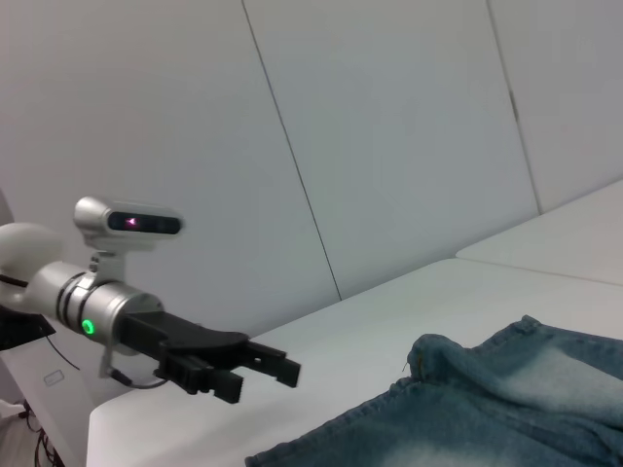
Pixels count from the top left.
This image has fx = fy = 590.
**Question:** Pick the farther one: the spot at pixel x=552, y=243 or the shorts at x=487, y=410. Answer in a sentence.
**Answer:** Of the two, the spot at pixel x=552, y=243 and the shorts at x=487, y=410, the farther is the spot at pixel x=552, y=243.

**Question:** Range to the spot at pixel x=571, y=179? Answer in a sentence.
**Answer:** The spot at pixel x=571, y=179 is at a depth of 104 cm.

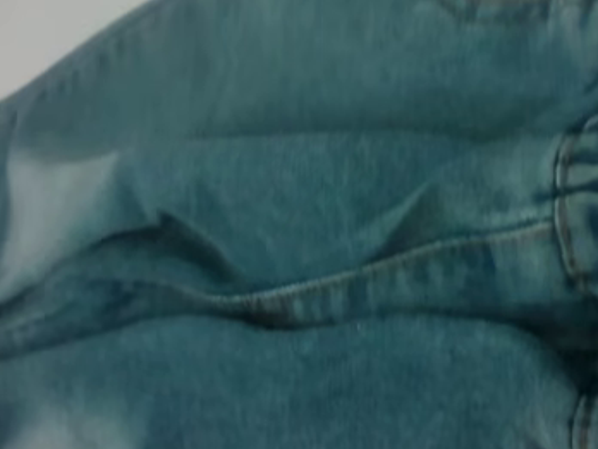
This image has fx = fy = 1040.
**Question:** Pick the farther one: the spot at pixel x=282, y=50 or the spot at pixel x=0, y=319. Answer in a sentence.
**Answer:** Of the two, the spot at pixel x=282, y=50 and the spot at pixel x=0, y=319, the farther is the spot at pixel x=0, y=319.

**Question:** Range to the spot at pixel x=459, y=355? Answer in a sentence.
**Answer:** The spot at pixel x=459, y=355 is at a depth of 27 cm.

